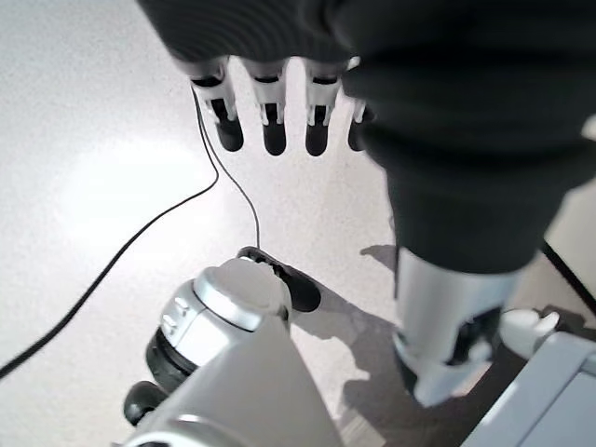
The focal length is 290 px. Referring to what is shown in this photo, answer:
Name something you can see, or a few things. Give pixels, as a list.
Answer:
- floor (83, 168)

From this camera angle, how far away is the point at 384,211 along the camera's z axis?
607mm

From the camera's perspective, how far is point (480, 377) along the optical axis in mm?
570

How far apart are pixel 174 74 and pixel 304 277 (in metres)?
0.528

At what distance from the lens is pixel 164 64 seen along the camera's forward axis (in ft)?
2.110

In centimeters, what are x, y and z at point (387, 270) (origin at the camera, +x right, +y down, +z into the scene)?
(19.3, 4.8, 58.8)

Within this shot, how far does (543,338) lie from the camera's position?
57.5 centimetres

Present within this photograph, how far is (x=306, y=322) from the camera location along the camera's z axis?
1.856ft

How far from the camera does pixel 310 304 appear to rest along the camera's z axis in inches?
21.91

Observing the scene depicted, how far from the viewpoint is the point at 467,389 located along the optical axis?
566 millimetres

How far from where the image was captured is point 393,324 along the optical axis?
57.1 cm

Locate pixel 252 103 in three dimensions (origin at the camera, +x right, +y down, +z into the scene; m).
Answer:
(-0.088, -0.308, 0.622)
